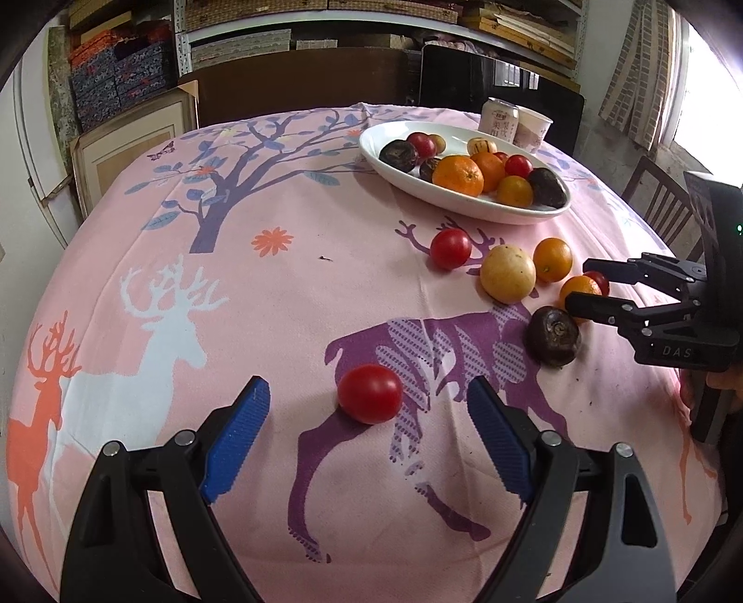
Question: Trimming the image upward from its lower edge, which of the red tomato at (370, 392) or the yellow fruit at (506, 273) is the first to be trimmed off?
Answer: The red tomato

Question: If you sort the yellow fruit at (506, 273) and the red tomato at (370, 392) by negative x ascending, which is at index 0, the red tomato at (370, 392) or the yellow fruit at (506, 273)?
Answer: The yellow fruit

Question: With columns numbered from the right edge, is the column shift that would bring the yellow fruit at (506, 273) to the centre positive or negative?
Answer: Positive

